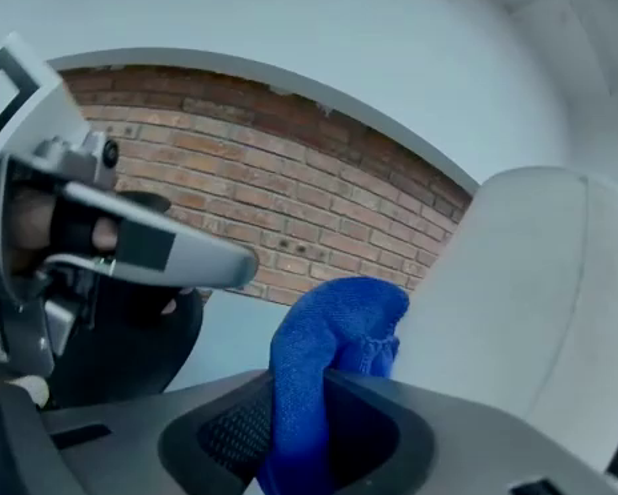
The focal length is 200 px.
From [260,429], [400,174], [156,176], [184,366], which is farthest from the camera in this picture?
[400,174]

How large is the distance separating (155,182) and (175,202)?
3.85 inches

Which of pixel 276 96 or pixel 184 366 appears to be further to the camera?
pixel 276 96

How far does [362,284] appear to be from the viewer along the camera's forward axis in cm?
11.9

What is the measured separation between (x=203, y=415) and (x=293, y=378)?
0.05 m

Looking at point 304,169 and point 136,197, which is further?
point 304,169

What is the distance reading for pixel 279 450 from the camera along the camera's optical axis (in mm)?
74

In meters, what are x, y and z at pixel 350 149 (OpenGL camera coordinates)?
(0.144, 0.338, -0.666)

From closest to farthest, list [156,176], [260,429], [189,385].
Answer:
[260,429]
[189,385]
[156,176]

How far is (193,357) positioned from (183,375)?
2.10 inches

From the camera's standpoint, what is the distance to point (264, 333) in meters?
0.49

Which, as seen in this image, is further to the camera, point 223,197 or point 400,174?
point 400,174

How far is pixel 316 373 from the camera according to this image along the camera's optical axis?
0.09m

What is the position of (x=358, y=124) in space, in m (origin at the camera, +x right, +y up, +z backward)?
(0.175, 0.434, -0.656)

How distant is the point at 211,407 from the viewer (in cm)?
5.3

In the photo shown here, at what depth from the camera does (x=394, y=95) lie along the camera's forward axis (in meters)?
0.53

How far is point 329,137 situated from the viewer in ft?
2.11

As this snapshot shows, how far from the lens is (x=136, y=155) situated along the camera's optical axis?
511mm

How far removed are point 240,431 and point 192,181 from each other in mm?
676

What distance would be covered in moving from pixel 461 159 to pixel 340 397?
33.84 inches

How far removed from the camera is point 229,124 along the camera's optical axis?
56.8cm

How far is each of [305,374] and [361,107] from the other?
67.5 centimetres

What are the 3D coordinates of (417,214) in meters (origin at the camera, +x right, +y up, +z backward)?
(0.437, 0.139, -0.768)
